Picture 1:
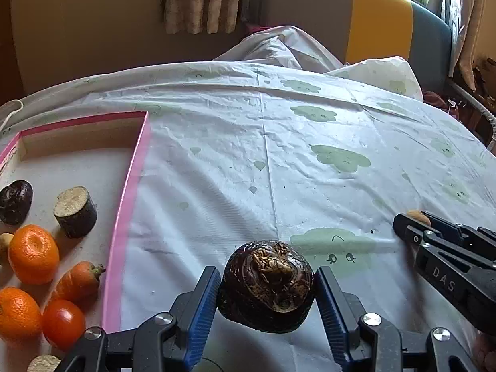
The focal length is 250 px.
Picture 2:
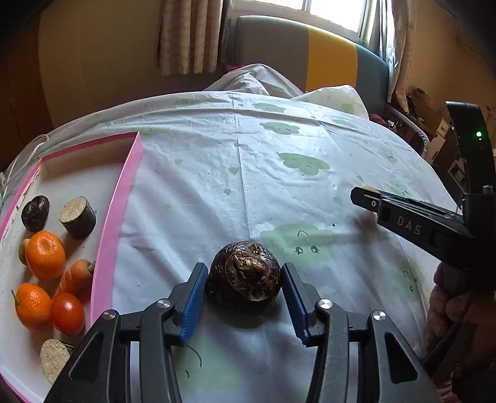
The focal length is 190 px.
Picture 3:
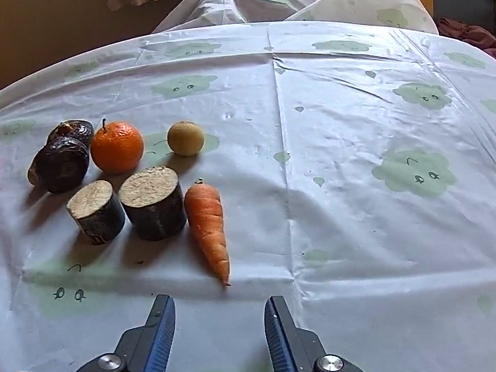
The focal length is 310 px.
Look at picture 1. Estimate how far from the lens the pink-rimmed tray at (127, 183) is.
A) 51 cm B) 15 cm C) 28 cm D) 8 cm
B)
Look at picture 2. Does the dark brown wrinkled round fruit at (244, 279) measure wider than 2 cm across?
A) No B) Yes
B)
